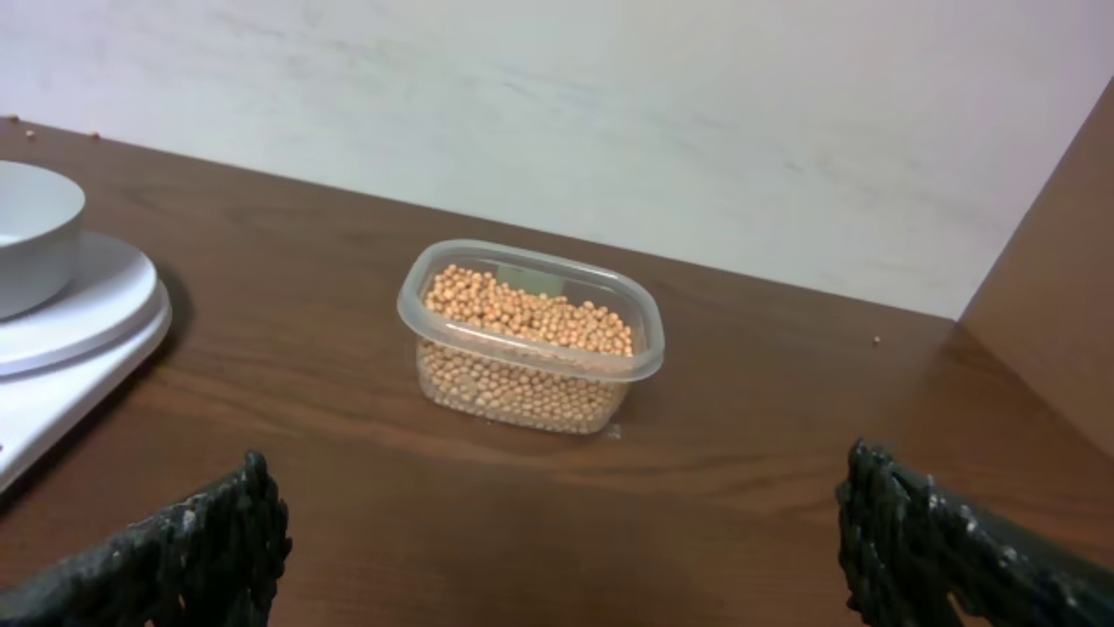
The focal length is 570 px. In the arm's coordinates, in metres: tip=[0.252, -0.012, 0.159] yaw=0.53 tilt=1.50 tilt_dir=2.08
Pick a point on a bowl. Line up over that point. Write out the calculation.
Bowl: pixel (40, 194)
Where the gripper would land: below the image
Offset right in the image ≈ -0.270 m
Offset up in the image ≈ 0.230 m
Image right, in the arm's axes = (cos(yaw), sin(yaw)) = (cos(0.53), sin(0.53)) = (0.863, 0.506)
Image up, in the arm's axes = (-sin(yaw), cos(yaw)) = (-0.506, 0.863)
Move = offset right · image right + offset up · image up = -0.270 · (0.863, 0.506) + 0.230 · (-0.506, 0.863) = (-0.349, 0.062) m
Target = tip + move = (0.252, -0.012) + (-0.349, 0.062) = (-0.097, 0.050) m
Length of the move = √((-0.349)² + 0.062²) = 0.354 m
Already lined up (within 0.02 m)? 0.354 ≥ 0.02, so no
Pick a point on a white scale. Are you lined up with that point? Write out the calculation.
White scale: pixel (87, 337)
Where the gripper would land: below the image
Offset right in the image ≈ -0.213 m
Offset up in the image ≈ 0.171 m
Image right, in the arm's axes = (cos(yaw), sin(yaw)) = (cos(0.53), sin(0.53)) = (0.863, 0.506)
Image up, in the arm's axes = (-sin(yaw), cos(yaw)) = (-0.506, 0.863)
Move = offset right · image right + offset up · image up = -0.213 · (0.863, 0.506) + 0.171 · (-0.506, 0.863) = (-0.270, 0.040) m
Target = tip + move = (0.252, -0.012) + (-0.270, 0.040) = (-0.018, 0.028) m
Length of the move = √((-0.270)² + 0.040²) = 0.273 m
Lined up (within 0.02 m)? 0.273 ≥ 0.02, so no
